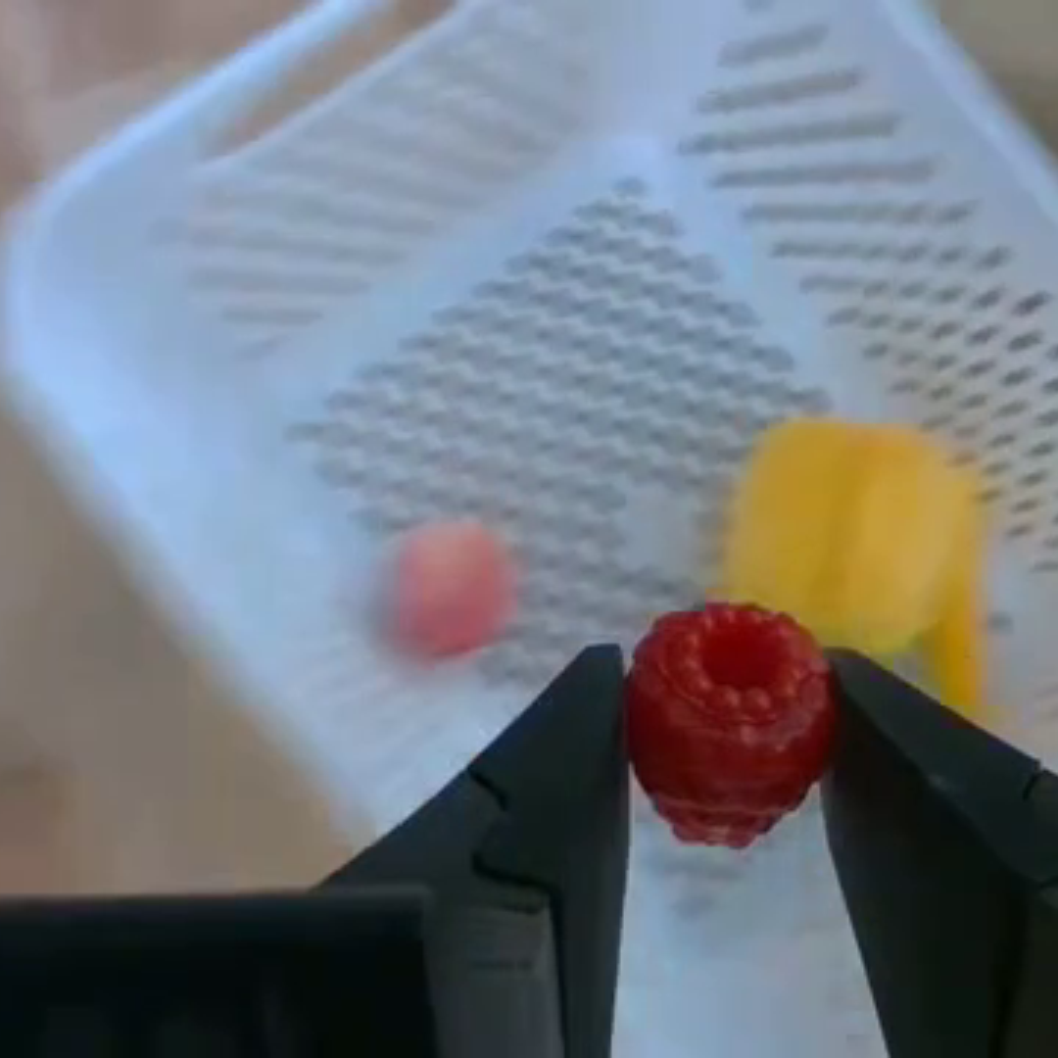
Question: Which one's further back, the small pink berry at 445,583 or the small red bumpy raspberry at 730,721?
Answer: The small pink berry

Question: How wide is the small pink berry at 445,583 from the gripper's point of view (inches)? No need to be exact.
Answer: 1 in

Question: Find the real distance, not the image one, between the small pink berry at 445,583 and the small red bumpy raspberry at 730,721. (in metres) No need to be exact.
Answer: 0.12 m

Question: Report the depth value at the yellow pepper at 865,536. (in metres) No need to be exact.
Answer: 0.19 m

